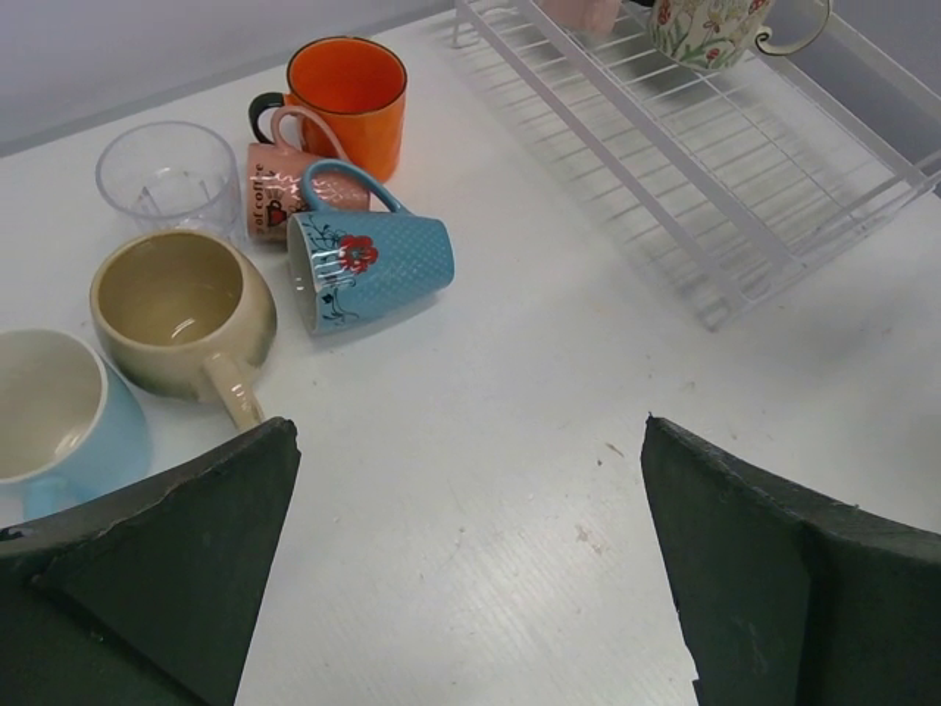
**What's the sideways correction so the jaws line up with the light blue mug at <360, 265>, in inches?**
2.9 in left

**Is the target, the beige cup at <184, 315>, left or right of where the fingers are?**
left

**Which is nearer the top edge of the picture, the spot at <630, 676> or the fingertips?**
the fingertips

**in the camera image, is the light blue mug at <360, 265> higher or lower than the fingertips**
higher

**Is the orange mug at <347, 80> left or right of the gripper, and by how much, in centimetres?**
10.6 cm left

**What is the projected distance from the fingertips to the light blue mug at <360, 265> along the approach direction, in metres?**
approx. 0.201 m

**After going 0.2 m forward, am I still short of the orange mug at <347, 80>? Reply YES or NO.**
YES

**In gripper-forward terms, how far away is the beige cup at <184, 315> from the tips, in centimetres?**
approx. 18.9 cm

